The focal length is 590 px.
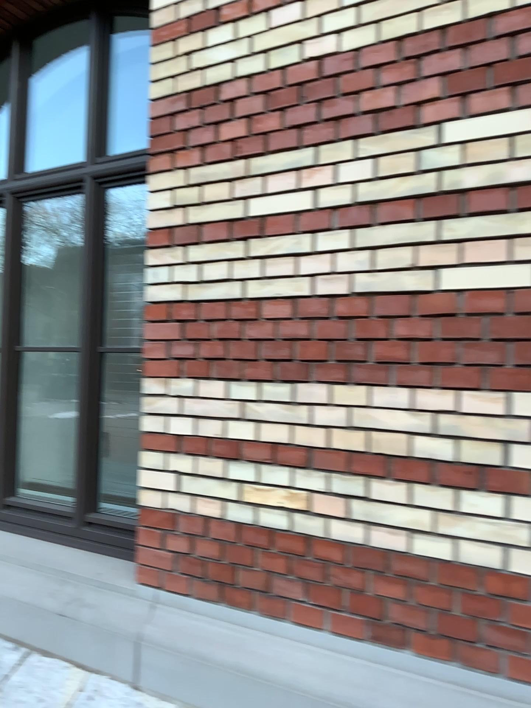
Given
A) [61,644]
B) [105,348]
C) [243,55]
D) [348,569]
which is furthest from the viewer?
[105,348]

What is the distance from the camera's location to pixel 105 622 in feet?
7.02

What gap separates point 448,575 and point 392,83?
1.47m

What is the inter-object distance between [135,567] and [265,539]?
59 cm

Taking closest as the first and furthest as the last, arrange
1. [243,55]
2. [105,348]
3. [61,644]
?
[243,55]
[61,644]
[105,348]

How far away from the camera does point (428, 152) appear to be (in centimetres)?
173

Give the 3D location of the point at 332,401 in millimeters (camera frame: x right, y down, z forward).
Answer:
(212, 172, 1841)

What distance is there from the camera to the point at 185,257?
7.03ft

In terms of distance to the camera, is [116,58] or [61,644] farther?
[116,58]

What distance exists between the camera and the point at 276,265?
1.96 m

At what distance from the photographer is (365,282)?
180 centimetres

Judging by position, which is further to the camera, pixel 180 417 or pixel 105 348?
pixel 105 348

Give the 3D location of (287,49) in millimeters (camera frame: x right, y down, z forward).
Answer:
(77, -981, 1939)

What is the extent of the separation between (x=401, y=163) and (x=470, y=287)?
1.43 ft

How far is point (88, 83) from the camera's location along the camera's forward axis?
9.50 ft

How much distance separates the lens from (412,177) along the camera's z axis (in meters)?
1.75

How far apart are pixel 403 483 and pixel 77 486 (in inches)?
62.3

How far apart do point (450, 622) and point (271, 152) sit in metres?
1.56

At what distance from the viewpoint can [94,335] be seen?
8.77 ft

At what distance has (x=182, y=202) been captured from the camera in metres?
2.18

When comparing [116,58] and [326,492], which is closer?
[326,492]

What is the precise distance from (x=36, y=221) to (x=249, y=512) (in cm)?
179

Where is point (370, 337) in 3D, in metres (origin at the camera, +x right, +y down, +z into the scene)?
(0.32, -0.03, 1.79)
